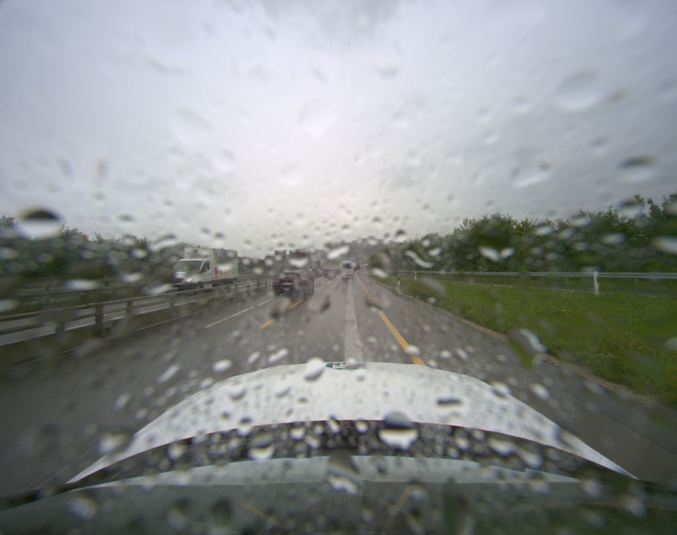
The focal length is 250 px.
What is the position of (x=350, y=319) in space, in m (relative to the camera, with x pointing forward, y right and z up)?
(7.43, 0.20, -1.55)

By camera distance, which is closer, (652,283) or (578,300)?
(578,300)

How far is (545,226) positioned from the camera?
86.2 feet

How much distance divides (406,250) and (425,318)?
56.3m

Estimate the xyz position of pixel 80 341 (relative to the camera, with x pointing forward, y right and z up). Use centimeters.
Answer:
(502, -522, -148)

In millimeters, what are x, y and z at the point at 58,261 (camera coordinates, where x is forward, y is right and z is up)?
(33554, -37691, 646)

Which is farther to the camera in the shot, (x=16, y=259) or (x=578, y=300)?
(x=16, y=259)

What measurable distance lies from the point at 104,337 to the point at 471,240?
38.9m

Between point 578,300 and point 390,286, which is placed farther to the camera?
point 390,286

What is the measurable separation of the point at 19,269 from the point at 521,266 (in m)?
56.8

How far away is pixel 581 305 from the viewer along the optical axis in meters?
8.32

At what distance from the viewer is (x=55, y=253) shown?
111 ft

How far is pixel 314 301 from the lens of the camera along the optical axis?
12718mm

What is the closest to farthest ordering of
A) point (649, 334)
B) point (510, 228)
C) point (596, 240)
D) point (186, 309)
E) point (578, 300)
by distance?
point (649, 334) → point (186, 309) → point (578, 300) → point (596, 240) → point (510, 228)

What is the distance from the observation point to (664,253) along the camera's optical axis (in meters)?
16.7

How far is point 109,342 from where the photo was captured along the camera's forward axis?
19.5 ft

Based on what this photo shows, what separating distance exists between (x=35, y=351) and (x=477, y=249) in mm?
41524

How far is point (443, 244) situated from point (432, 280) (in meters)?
24.9

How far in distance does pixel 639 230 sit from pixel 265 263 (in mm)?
25787

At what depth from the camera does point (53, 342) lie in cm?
463

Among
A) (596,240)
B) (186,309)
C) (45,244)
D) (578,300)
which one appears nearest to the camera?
(186,309)

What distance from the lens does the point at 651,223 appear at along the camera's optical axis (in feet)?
57.2

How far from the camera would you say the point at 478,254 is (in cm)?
3480
